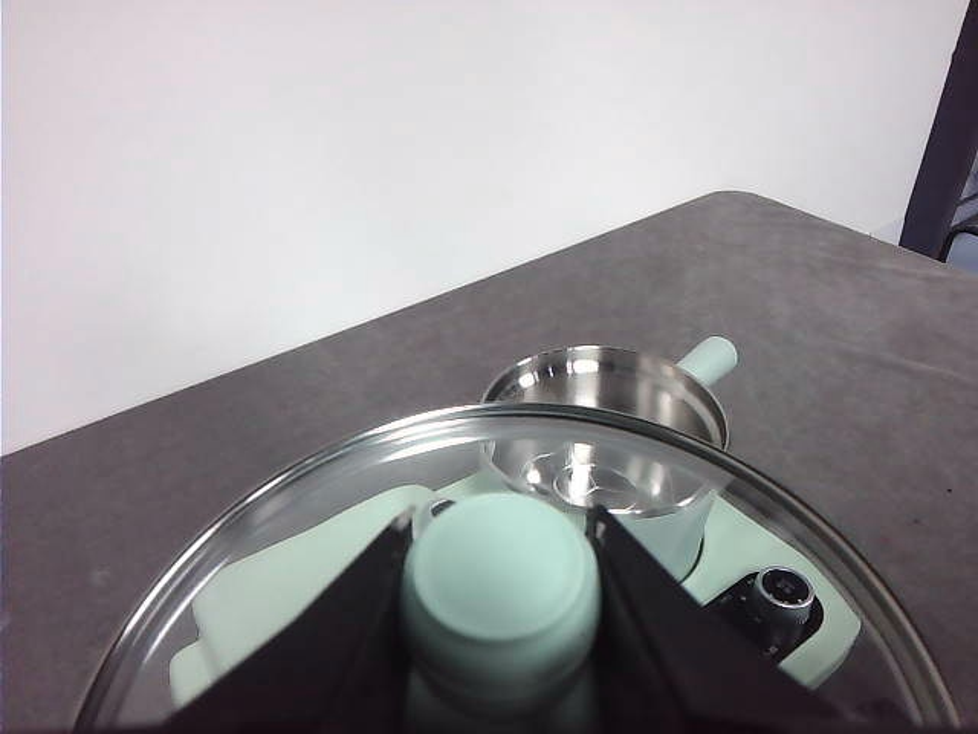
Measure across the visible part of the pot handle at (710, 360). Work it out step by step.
Real size ≈ 2.9 cm
Opposite edges: (696, 346), (724, 374)
Size in the image = sqrt((724 - 696)^2 + (374 - 346)^2) = 40 px
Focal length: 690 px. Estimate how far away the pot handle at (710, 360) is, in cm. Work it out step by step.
Depth = focal length * real size / size in the image = 690 * 2.9 / 40 = 50.0 cm
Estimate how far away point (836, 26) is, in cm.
104.5
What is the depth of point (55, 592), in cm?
51.4
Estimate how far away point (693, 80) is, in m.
0.921
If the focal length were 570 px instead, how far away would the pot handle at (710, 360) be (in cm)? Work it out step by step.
Depth = focal length * real size / size in the image = 570 * 2.9 / 40 = 41.3 cm
